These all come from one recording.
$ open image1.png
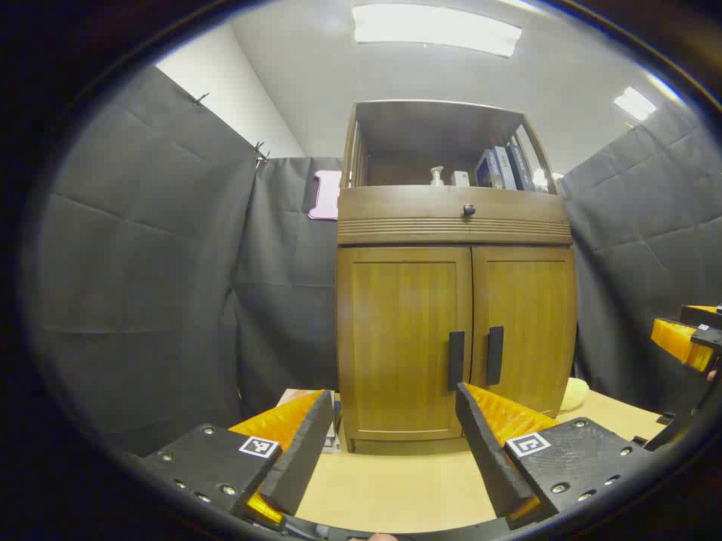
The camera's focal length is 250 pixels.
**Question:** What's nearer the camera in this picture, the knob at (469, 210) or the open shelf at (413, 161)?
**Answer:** knob

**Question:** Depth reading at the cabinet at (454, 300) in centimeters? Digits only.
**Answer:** 49.8

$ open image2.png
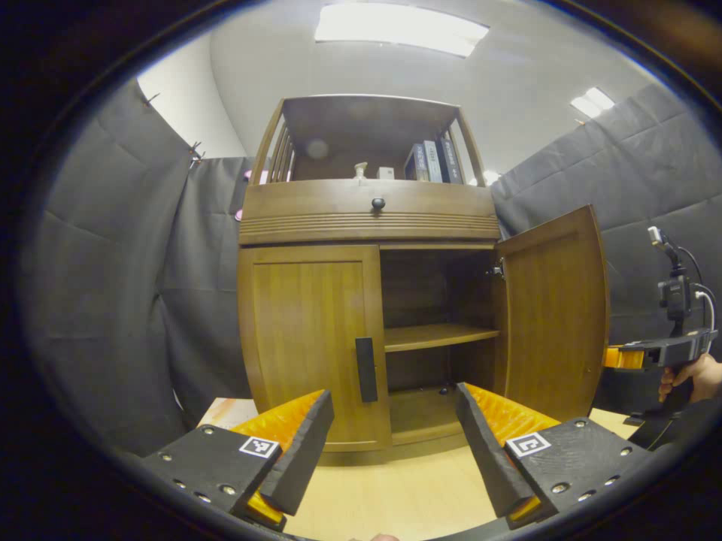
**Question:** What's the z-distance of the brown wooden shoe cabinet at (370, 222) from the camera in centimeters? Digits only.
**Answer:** 40.1

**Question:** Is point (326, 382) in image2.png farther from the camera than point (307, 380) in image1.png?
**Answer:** No

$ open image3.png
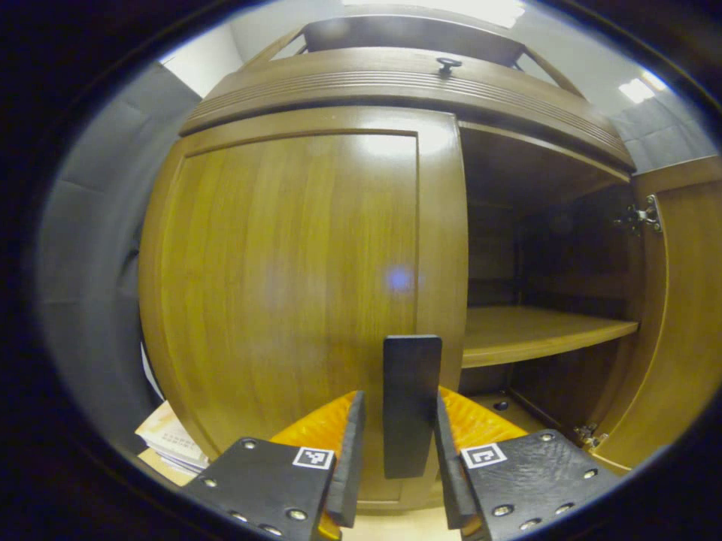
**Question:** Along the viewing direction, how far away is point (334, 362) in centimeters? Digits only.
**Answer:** 14.8

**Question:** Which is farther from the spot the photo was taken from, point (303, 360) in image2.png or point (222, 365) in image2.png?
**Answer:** point (222, 365) in image2.png

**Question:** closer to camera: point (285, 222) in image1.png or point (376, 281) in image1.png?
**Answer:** point (376, 281) in image1.png

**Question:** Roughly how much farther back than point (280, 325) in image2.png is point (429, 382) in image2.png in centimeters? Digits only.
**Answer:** 33.7

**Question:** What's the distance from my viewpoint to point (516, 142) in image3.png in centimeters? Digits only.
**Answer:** 17.3

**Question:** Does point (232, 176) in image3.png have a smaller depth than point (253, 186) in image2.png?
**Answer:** Yes

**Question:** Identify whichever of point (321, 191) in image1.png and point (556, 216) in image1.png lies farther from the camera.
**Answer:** point (321, 191) in image1.png

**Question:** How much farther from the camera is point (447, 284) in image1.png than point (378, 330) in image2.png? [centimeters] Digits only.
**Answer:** 13.1

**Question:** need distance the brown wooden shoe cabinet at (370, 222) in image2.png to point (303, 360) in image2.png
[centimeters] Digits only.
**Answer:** 28.3

